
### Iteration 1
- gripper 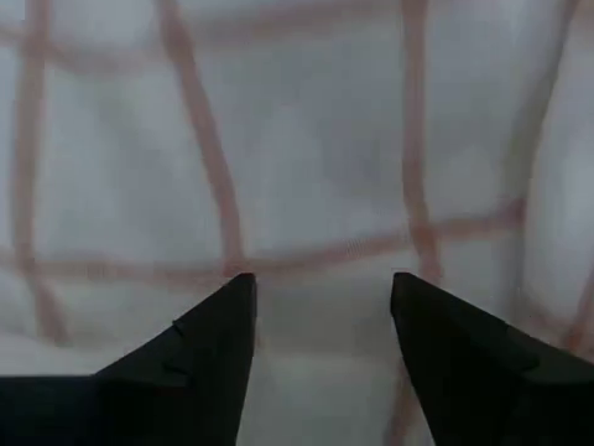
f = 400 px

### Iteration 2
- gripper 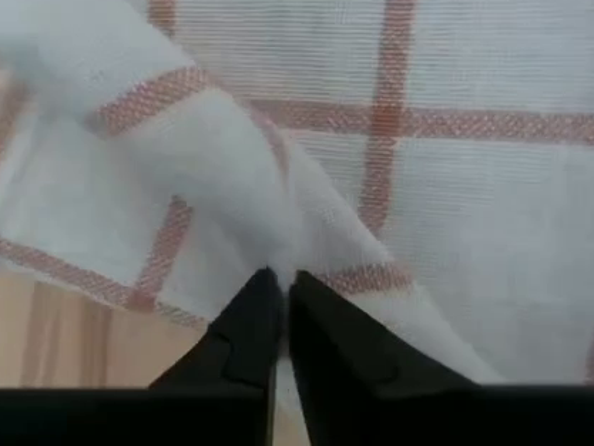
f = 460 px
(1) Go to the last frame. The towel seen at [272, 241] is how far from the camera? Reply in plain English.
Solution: I'd estimate 11.4 cm.
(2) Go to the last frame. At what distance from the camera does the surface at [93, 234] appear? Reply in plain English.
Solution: The camera is 12.3 cm from the surface at [93, 234].
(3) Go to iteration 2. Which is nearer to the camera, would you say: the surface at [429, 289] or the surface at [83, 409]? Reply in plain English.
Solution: The surface at [83, 409], by the look of it.
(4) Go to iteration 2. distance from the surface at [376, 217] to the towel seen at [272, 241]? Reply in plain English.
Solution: roughly 2.6 cm
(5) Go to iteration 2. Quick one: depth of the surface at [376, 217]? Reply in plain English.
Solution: I'd say 11.5 cm.
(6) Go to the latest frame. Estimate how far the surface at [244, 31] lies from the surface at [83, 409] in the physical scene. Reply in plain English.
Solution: They're about 9.8 cm apart.
